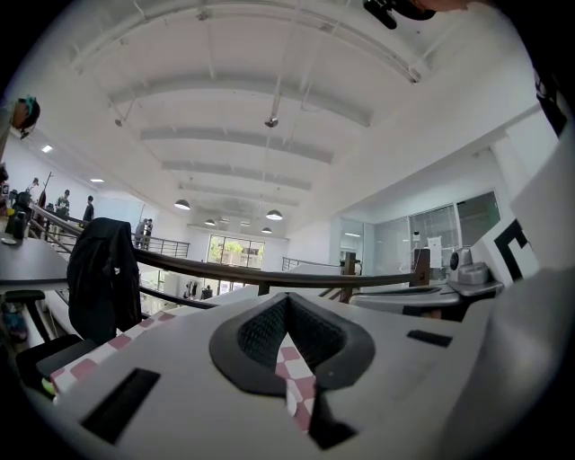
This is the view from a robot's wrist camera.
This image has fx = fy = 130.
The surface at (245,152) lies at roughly 322 centimetres from the camera.
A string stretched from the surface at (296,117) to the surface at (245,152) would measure 166 centimetres.
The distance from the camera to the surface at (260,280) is 65 centimetres.
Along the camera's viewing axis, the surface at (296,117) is 216 centimetres out.
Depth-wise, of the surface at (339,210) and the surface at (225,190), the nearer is the surface at (339,210).
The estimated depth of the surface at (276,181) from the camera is 425 centimetres.
